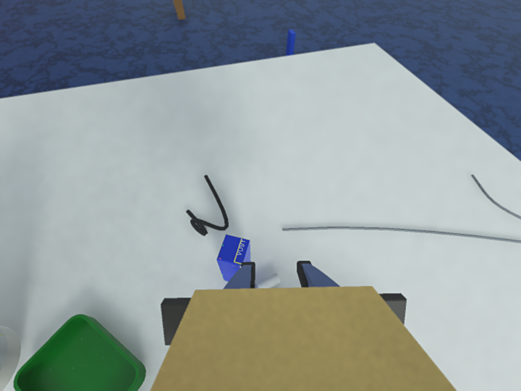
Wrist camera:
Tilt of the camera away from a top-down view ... 35 degrees
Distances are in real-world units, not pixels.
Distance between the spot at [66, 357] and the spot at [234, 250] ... 18 cm
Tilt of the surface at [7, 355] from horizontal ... 89 degrees
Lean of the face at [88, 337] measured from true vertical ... 90 degrees
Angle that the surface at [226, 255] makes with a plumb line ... 90 degrees
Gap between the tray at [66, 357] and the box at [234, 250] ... 10 cm
